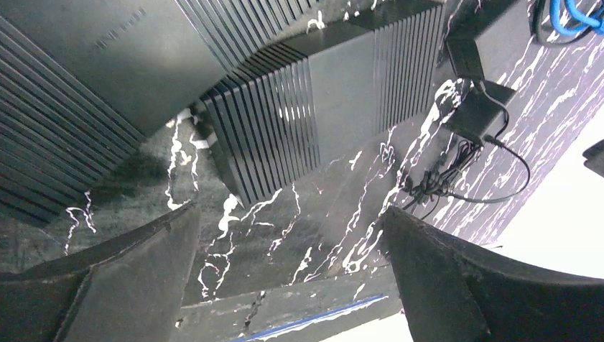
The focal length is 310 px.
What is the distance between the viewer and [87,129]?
0.101 meters

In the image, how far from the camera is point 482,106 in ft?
0.883

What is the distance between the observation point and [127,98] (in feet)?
0.342

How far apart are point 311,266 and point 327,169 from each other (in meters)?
0.110

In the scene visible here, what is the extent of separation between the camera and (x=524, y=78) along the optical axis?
0.332 m

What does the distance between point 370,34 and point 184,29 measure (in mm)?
87

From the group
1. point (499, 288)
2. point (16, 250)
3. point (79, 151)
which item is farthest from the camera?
point (16, 250)

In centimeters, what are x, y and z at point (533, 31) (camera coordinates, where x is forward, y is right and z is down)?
(29.0, 21.5, -13.0)

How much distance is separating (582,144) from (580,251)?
0.211 metres

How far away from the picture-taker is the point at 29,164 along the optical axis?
0.319ft

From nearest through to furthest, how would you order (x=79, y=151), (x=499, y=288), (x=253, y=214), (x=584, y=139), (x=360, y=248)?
(x=499, y=288) → (x=79, y=151) → (x=253, y=214) → (x=360, y=248) → (x=584, y=139)

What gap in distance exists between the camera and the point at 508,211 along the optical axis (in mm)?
609

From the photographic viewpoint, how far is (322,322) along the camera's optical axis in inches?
14.61

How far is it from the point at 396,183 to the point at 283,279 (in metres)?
0.136

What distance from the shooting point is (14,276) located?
61mm

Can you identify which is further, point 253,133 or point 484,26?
point 484,26

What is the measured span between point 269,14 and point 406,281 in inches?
4.48

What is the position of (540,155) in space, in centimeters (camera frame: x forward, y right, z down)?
(52.6, 40.2, -2.6)

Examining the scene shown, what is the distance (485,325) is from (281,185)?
114mm

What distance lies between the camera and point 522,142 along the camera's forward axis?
439 millimetres

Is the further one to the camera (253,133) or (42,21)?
(253,133)

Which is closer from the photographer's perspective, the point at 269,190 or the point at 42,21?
the point at 42,21

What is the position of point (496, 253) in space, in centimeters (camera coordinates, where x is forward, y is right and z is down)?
(9.0, 5.6, 2.4)
